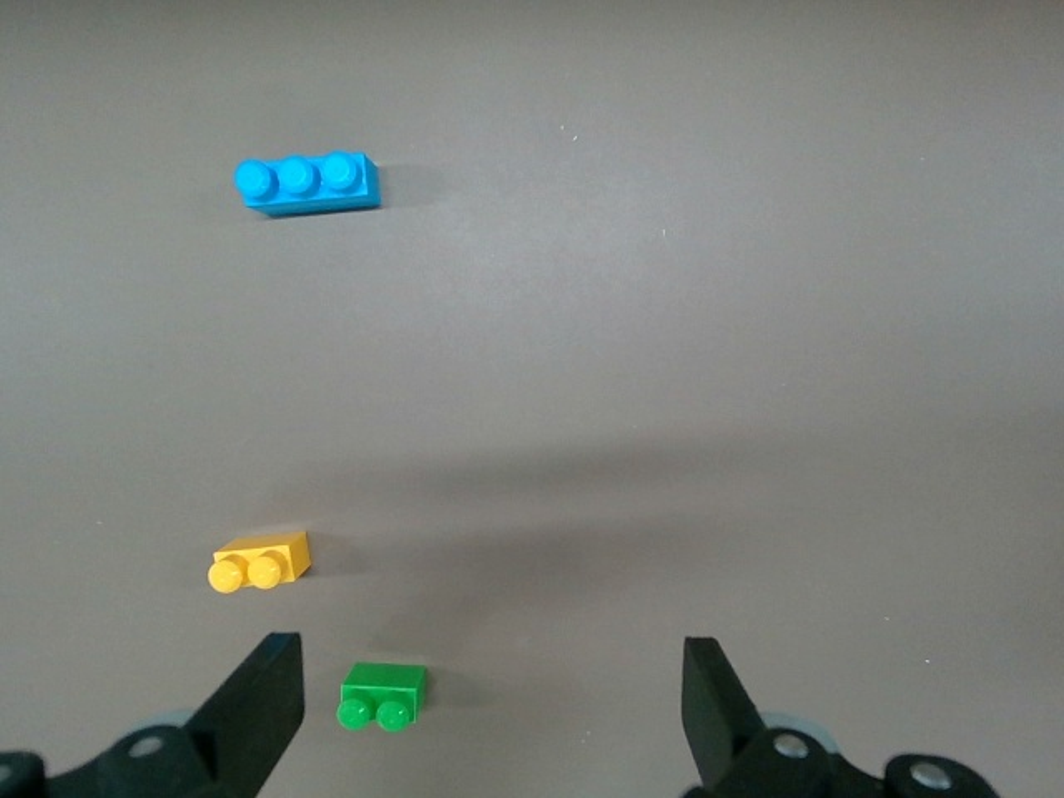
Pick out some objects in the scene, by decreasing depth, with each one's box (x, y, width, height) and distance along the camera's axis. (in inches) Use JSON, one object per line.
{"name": "green toy brick", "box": [336, 662, 91, 70], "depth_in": 20.5}
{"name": "yellow toy brick", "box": [208, 530, 103, 64], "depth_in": 19.6}
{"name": "blue toy brick", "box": [234, 151, 147, 65], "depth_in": 18.3}

